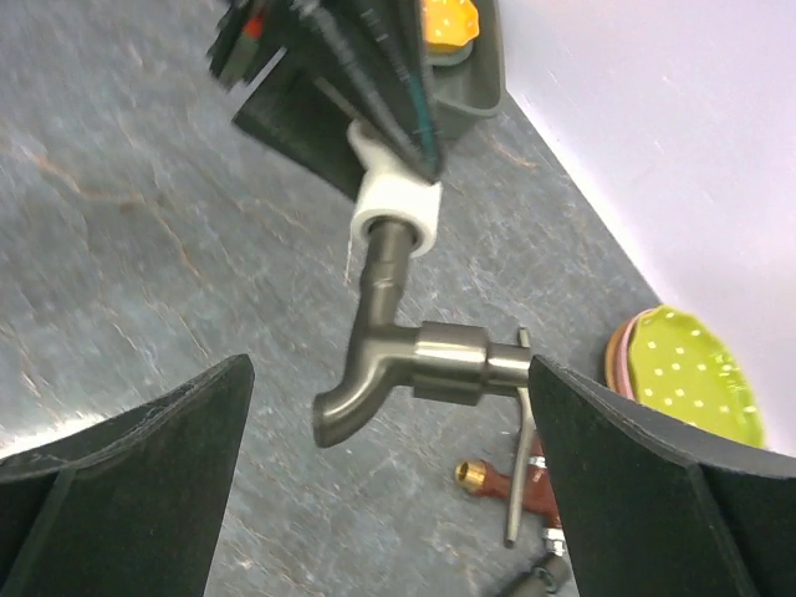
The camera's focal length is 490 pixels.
Is the white elbow fitting at (393, 192) within a radius of 12cm around the gripper fingertips?
=> yes
